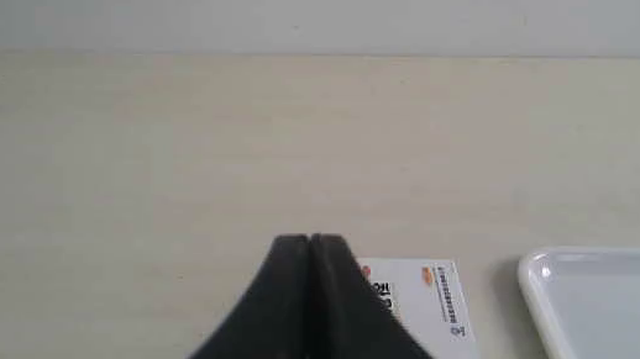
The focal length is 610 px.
Which gripper-frame move puts the fingers right at the medicine box @ [430, 310]? Round it. Don't use digits.
Right: seven centimetres, then down: sixteen centimetres, then forward: twenty centimetres.
